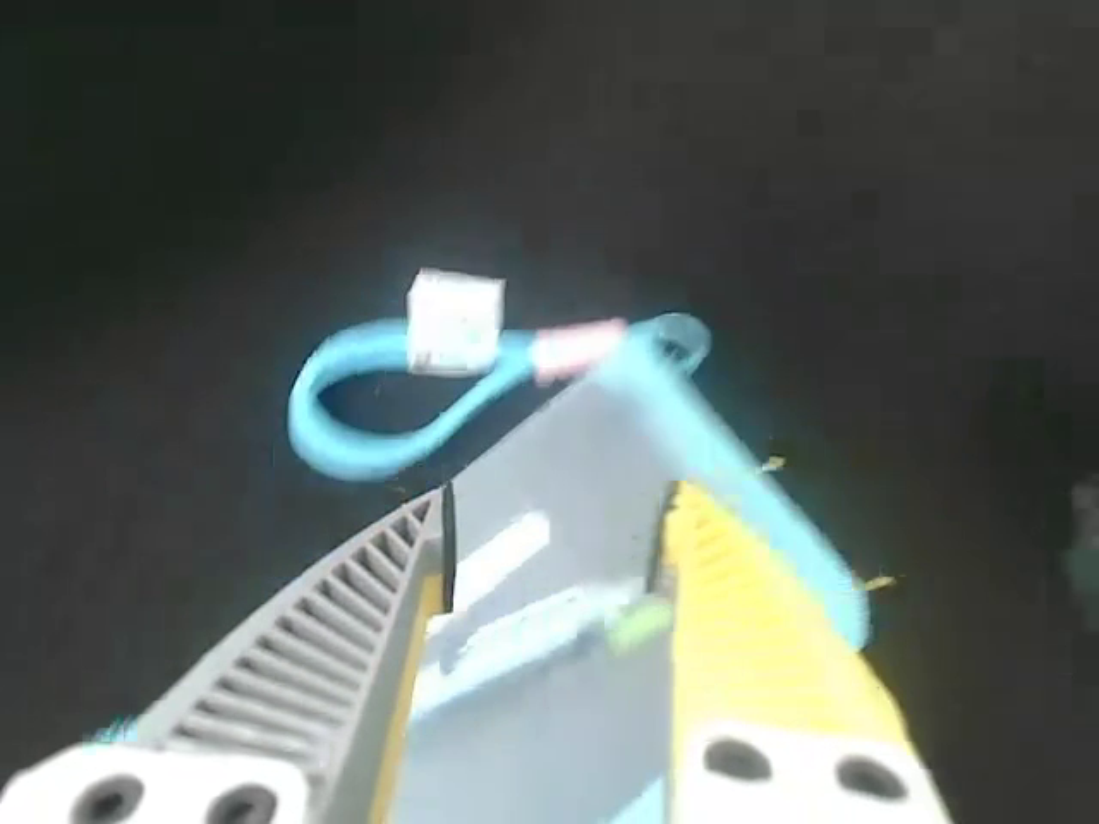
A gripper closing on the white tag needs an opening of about 4 cm.
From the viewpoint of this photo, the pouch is 26 cm away.
